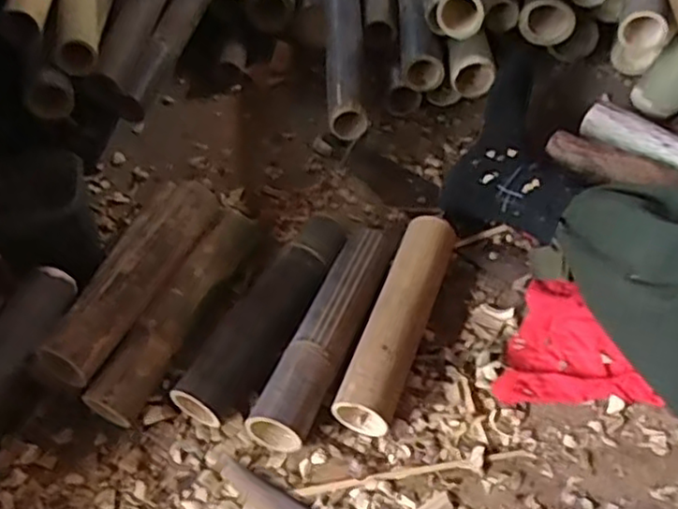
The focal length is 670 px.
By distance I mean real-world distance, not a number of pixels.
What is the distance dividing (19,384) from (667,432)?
0.636m

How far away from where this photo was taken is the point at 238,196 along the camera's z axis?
34.39 inches

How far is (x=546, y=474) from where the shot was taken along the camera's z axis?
2.025 feet

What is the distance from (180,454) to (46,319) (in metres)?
0.210

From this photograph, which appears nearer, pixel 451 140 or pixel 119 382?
pixel 119 382

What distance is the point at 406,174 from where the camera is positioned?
893 millimetres

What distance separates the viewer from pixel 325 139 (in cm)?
93.2

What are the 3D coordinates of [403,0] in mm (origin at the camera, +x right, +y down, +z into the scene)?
(96, -382, 1010)

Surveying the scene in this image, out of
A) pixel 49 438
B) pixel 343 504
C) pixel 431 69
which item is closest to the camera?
pixel 343 504

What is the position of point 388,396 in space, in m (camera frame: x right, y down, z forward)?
(0.045, 0.131, 0.621)

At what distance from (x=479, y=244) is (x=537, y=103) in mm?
365

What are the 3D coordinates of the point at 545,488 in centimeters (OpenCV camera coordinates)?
(18.7, 21.2, 60.8)

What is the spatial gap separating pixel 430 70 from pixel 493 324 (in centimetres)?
36.7

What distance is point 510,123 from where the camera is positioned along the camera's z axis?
828mm

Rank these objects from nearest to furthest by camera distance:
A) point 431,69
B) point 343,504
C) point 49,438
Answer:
point 343,504
point 49,438
point 431,69

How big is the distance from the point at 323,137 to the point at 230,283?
0.275m

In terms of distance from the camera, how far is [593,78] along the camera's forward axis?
1.028 metres

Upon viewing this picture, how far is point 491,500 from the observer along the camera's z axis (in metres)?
0.604

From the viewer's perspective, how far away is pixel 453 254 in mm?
801

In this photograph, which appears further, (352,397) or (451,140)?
(451,140)

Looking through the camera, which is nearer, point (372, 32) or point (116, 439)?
point (116, 439)

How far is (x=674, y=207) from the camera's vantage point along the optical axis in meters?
0.624

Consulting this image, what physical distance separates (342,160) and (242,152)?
0.141 m
